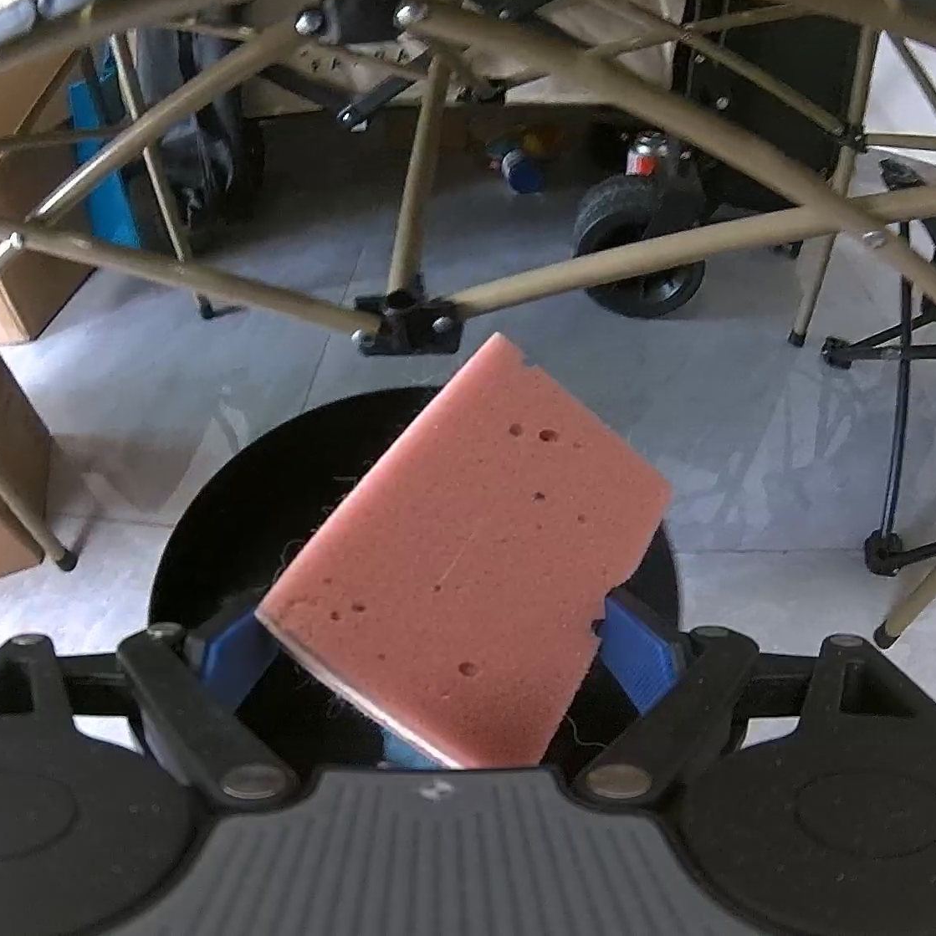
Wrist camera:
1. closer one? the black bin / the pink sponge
the pink sponge
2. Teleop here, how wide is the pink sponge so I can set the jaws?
~6.3 centimeters
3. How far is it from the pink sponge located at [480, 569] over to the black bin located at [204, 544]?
~18.9 centimeters
